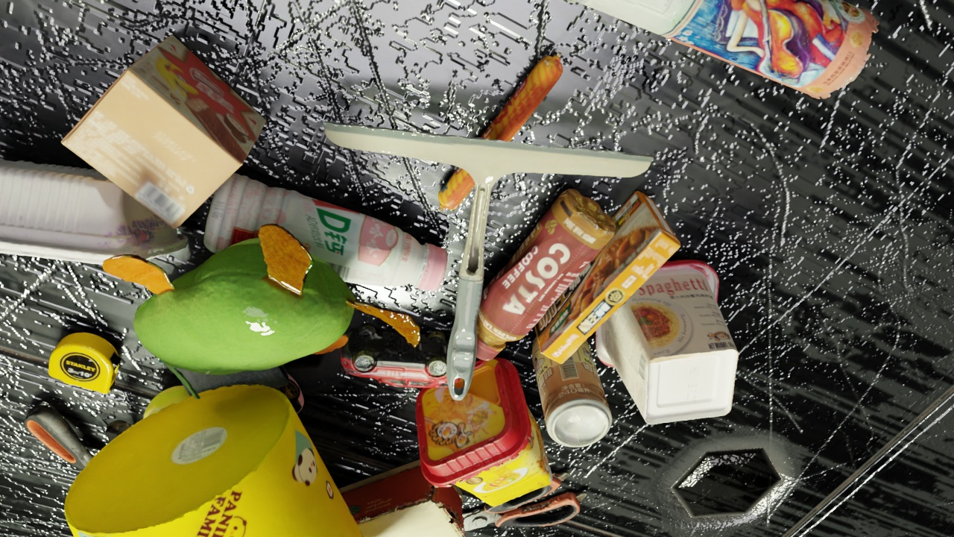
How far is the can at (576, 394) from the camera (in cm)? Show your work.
Opposite edges: (537, 341), (559, 444)
Physical size ≈ 9.9 cm
Size in pixels = √((559 - 537)² + (444 - 341)²) = 105 px
Focal length ≈ 680 px
Depth = focal length × physical size / size in pixels = 680 × 9.9 / 105 = 64.1 cm
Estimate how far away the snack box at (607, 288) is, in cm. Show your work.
Opposite edges: (663, 216), (539, 352)
Physical size ≈ 16.3 cm
Size in pixels = √((663 - 539)² + (352 - 216)²) = 184 px
Depth = focal length × physical size / size in pixels = 680 × 16.3 / 184 = 60.2 cm
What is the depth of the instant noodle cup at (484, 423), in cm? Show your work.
Opposite edges: (476, 369), (526, 495)
Physical size ≈ 13.6 cm
Size in pixels = √((526 - 476)² + (495 - 369)²) = 136 px
Depth = focal length × physical size / size in pixels = 680 × 13.6 / 136 = 68.0 cm
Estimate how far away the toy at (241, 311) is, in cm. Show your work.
Opposite edges: (102, 265), (418, 341)
Physical size ≈ 25.1 cm
Size in pixels = √((418 - 102)² + (341 - 265)²) = 325 px
Depth = focal length × physical size / size in pixels = 680 × 25.1 / 325 = 52.5 cm
